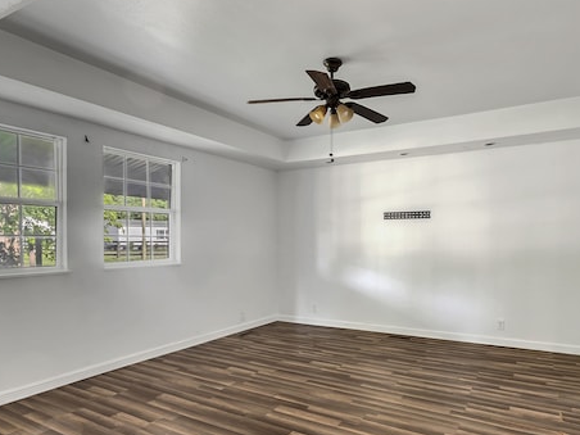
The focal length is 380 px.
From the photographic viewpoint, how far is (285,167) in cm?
639

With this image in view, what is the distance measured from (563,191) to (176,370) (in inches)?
195

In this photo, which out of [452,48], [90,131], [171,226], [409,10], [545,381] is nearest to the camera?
[409,10]

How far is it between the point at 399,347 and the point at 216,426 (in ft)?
8.90

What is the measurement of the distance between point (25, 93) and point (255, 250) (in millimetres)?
3653

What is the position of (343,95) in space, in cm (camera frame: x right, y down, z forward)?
(45, -100, 311)

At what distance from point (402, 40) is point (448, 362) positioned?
3.38 m

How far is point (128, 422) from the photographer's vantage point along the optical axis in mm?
3085

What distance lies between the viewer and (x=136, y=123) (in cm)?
417

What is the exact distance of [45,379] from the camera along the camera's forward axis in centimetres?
379

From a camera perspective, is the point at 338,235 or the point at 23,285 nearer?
the point at 23,285

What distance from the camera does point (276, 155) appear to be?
581 centimetres

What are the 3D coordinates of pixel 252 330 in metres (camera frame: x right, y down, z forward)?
(-0.55, 1.72, 5.96)

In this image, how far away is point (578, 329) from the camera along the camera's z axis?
167 inches

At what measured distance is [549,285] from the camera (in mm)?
4412

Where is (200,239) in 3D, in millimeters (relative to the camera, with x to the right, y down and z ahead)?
(-1185, 294, 5372)

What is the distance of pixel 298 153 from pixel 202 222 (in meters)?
1.77

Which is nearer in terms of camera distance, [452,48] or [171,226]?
[452,48]

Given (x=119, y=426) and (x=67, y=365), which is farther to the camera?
(x=67, y=365)

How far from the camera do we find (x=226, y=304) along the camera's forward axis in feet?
18.8

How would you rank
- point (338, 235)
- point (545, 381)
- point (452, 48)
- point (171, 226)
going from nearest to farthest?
point (452, 48)
point (545, 381)
point (171, 226)
point (338, 235)

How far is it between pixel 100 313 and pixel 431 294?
13.4ft

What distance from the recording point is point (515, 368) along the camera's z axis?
3.85 m
